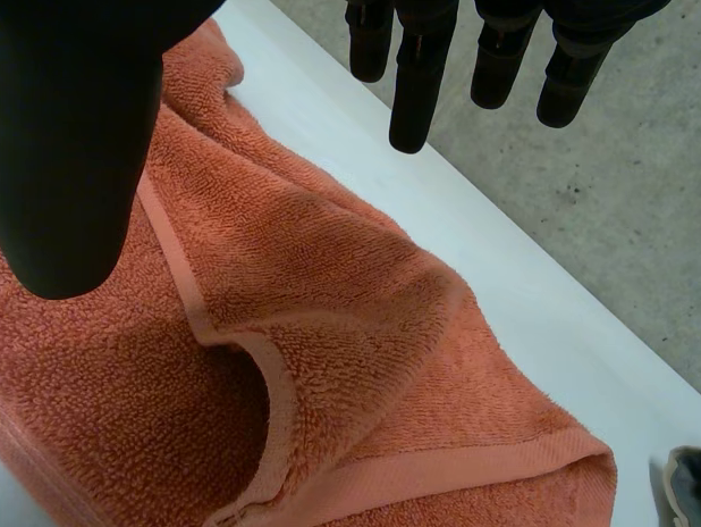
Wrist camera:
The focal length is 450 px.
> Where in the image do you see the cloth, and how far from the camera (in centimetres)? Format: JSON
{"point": [331, 332], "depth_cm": 13.5}
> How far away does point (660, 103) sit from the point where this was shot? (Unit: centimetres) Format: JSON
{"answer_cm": 47.2}
